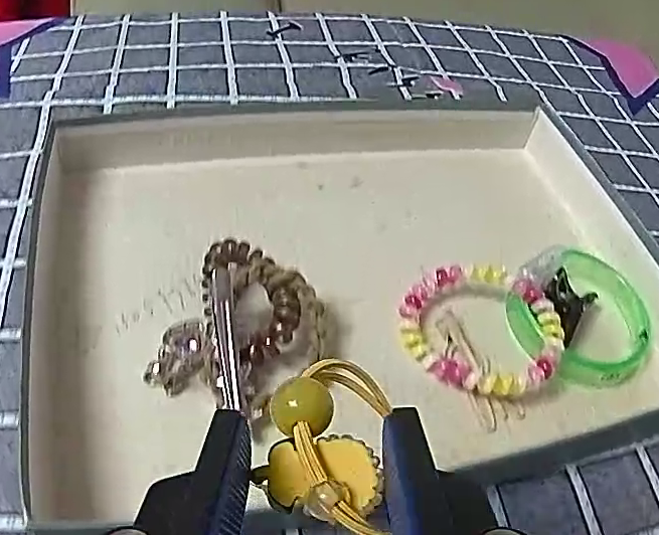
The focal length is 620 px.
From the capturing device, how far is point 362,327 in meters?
0.266

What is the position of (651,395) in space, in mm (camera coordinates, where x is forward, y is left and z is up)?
(262, -153, -61)

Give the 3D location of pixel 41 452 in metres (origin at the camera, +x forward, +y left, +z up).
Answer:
(0.187, 0.096, -0.062)

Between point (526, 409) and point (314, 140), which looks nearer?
point (526, 409)

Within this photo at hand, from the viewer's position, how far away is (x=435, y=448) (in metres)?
0.231

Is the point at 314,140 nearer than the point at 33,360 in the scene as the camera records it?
No

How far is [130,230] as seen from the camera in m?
0.286

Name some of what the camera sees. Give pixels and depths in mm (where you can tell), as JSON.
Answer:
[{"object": "green bangle", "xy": [598, 325]}, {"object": "silver clip", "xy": [226, 348], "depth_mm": 229}, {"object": "pink-yellow bead bracelet", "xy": [462, 330]}, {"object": "cream tray", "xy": [311, 174], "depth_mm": 332}]

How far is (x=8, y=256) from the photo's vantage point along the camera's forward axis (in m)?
0.267

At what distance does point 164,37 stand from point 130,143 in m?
0.160

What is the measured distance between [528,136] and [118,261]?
10.19 inches

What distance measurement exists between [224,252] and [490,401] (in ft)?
0.415

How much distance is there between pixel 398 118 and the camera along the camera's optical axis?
344 mm

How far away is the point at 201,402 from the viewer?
0.230m

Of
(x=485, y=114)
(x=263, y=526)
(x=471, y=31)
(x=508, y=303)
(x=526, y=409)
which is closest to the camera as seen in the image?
(x=263, y=526)

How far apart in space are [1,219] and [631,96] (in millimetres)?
488

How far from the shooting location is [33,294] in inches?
8.67

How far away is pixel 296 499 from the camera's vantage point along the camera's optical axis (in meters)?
0.119
